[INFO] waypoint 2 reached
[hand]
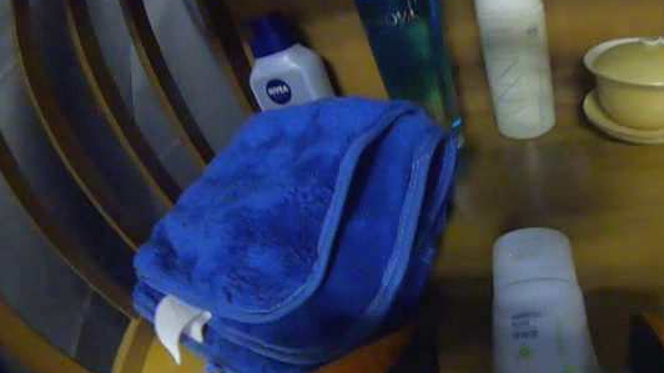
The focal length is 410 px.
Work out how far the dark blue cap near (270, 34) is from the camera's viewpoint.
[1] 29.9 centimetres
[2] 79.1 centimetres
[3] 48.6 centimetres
1
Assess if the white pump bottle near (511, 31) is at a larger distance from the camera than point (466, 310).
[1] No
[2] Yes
2
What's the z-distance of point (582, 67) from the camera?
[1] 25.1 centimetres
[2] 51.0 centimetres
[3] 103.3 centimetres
1
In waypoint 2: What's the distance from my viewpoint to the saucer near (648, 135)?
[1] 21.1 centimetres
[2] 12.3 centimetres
1
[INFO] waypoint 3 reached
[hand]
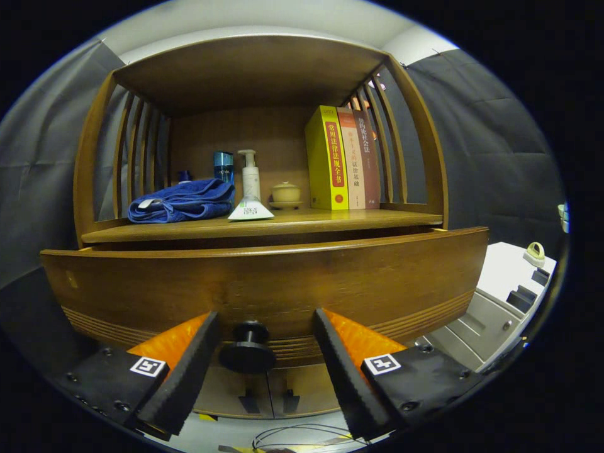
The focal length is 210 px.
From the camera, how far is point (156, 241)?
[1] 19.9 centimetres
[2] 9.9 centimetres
1
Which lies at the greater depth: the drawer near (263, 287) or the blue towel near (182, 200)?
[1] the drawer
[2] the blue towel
2
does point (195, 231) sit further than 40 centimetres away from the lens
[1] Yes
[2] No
2
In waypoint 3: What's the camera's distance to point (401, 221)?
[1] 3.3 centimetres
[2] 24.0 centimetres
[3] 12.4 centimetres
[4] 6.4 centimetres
2
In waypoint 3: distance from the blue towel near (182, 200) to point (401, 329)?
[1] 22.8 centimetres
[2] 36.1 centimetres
2
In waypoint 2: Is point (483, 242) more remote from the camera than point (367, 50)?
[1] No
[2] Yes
1
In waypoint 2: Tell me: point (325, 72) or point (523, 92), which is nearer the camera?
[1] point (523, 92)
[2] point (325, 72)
1
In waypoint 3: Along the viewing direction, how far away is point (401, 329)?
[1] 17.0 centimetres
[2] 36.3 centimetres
1
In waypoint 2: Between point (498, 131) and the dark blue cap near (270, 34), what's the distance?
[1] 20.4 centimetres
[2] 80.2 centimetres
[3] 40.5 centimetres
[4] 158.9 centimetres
1
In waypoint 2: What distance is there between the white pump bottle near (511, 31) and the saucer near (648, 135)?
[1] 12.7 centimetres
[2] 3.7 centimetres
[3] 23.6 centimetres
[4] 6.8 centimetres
1
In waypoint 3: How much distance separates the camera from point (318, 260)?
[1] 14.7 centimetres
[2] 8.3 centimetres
1
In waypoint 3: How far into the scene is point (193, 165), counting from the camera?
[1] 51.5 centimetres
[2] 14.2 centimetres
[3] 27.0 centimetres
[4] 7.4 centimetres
1
